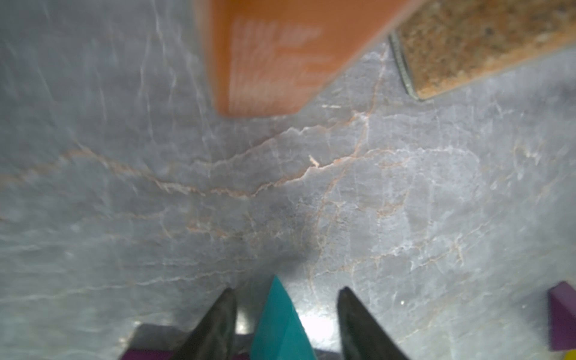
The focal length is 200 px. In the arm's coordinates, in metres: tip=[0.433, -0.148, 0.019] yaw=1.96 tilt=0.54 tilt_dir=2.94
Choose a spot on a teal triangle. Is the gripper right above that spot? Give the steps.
Teal triangle: pixel (280, 341)
Where the gripper would land: (282, 289)
Gap right in the picture ~ -0.007 m
Gap up in the picture ~ -0.008 m
Picture right, in the arm's axes = (cos(yaw), sin(yaw)) = (cos(1.96), sin(1.96)) = (-0.379, 0.925)
Picture up, in the arm's axes = (-sin(yaw), cos(yaw)) = (-0.925, -0.379)
Move = gap right * picture right + gap up * picture up = -0.007 * (-0.379, 0.925) + (-0.008) * (-0.925, -0.379) = (0.010, -0.003) m
Target = tip + move = (0.433, -0.148) + (0.010, -0.003) = (0.443, -0.151) m
Distance to move = sqrt(0.010**2 + (-0.003)**2) = 0.010 m
Lined up (within 0.02 m)? 0.010 < 0.02, so yes
